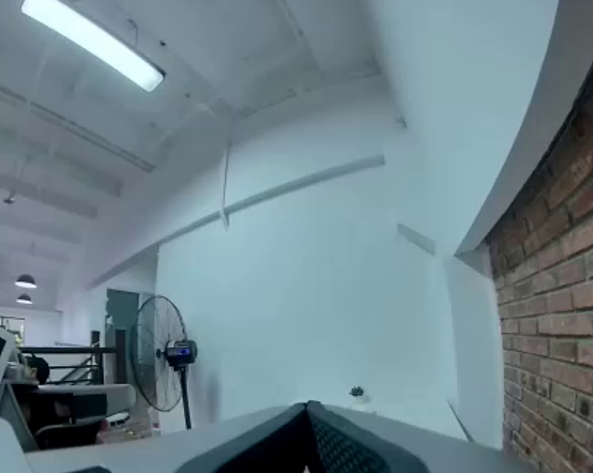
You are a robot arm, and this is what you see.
What distance separates the surface at (x=244, y=275) from the camera in centimeters? Tell me briefly. It's roughly 149.7 cm from the lens.
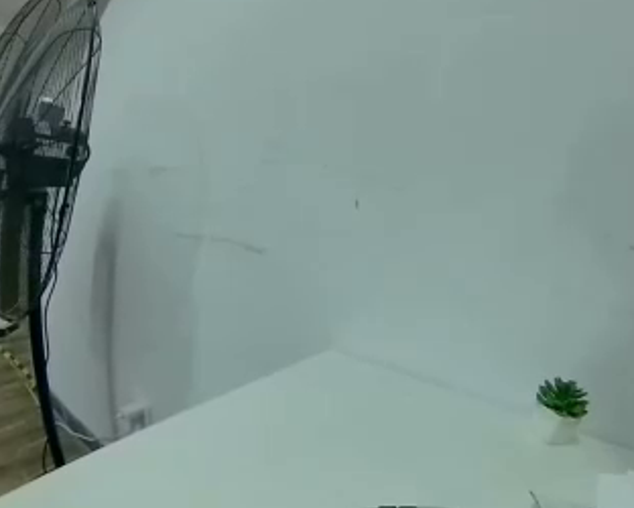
What distance separates the surface at (x=397, y=494) from the camera in centimeters? Tell me briefly. It's roughly 16.6 cm from the lens.
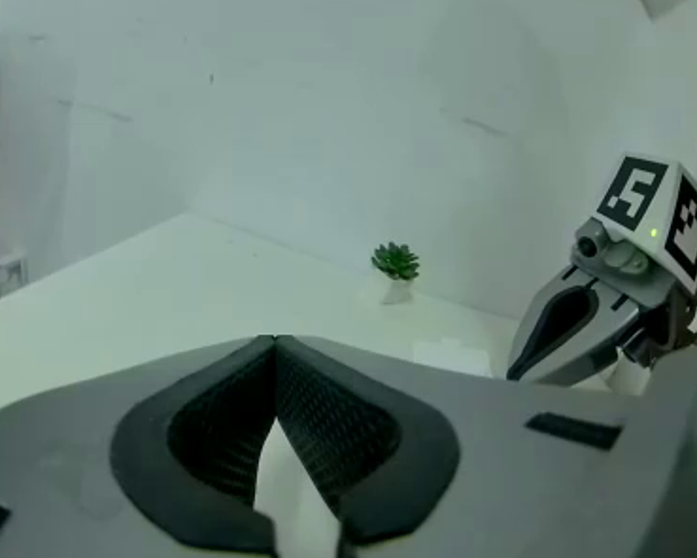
What distance separates the surface at (x=305, y=38) from the camera in centimeters? Tell me briefly. It's roughly 34.8 cm from the lens.
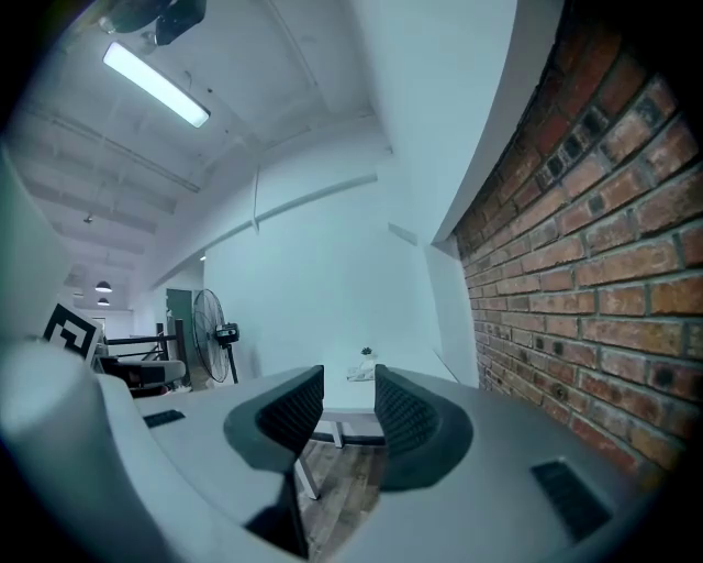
What distance separates the surface at (x=330, y=199) from the camera in centimeters? Tell me briefly. It's roughly 132.1 cm from the lens.
